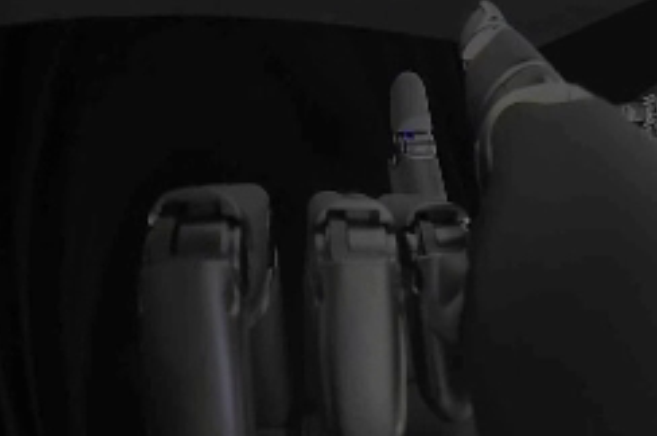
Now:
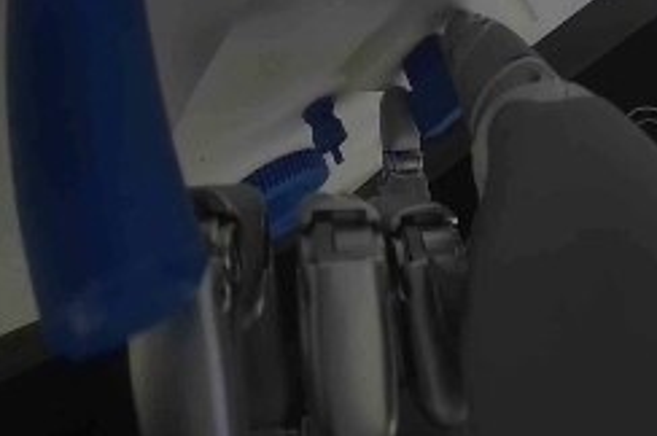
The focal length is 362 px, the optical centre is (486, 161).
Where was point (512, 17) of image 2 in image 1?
out of view
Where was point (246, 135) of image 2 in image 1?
out of view
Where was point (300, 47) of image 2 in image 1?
out of view
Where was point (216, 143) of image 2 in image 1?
out of view
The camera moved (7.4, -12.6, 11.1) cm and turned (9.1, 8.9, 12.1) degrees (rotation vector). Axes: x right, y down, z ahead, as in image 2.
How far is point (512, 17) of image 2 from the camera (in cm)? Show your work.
Match in image 1: out of view, so can't triangulate
Depth by eye ≈ 17.7 cm
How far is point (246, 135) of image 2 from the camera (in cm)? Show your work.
Match in image 1: out of view, so can't triangulate
Depth by eye ≈ 11.5 cm
